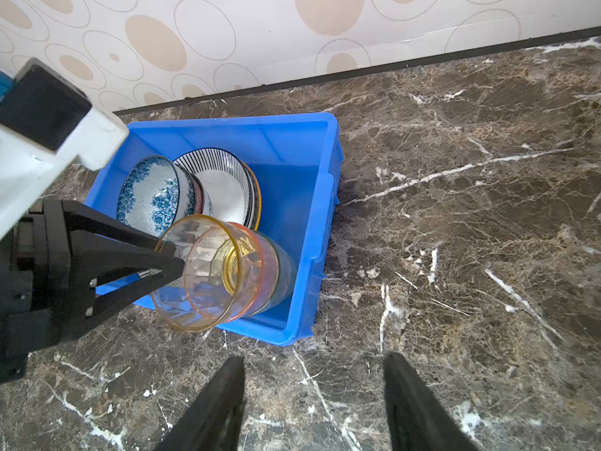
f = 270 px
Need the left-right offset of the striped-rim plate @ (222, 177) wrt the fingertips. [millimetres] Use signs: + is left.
138
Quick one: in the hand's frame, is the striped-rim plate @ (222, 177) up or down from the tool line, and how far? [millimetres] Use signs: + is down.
50
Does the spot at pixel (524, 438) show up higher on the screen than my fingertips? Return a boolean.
False
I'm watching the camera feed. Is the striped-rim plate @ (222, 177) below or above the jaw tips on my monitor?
Above
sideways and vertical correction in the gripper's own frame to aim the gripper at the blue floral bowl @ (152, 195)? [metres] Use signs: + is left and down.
0.222, 0.057
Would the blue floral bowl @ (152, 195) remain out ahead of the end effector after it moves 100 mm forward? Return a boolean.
True
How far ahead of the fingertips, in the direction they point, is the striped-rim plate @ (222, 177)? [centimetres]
33.4
